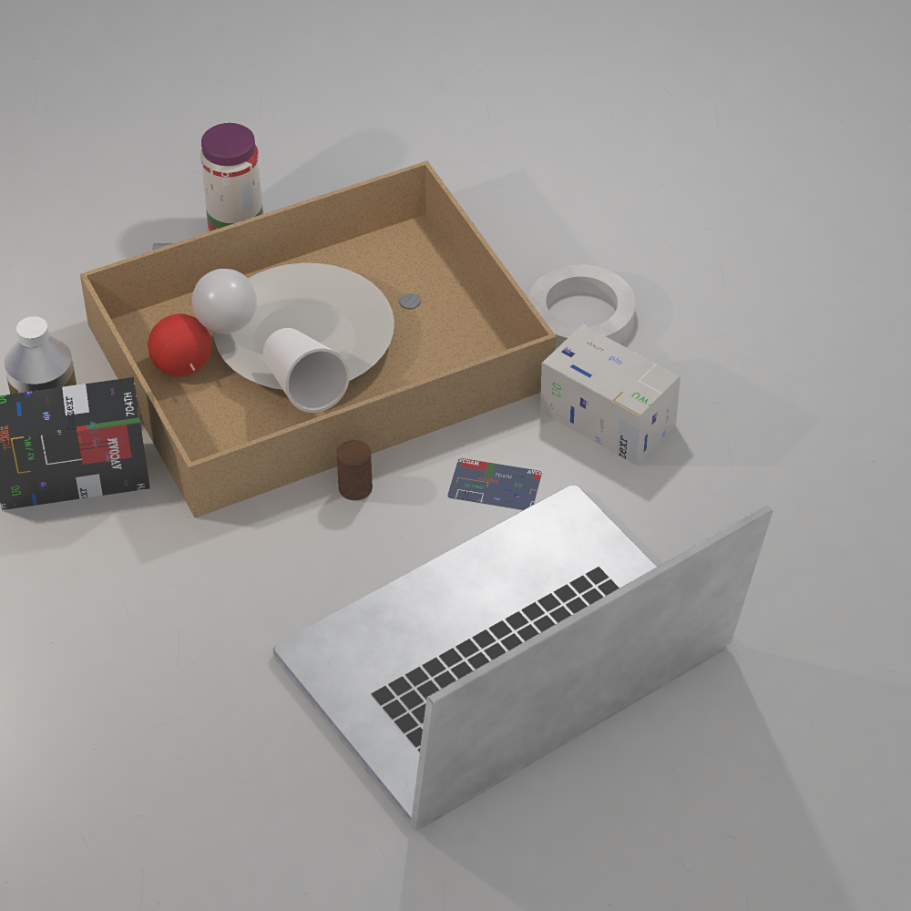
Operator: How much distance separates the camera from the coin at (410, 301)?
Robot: 2.61 meters.
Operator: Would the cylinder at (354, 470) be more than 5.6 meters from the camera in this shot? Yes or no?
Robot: No.
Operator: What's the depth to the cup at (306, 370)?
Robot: 2.51 meters.
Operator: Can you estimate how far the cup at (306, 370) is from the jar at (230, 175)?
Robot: 0.23 meters.
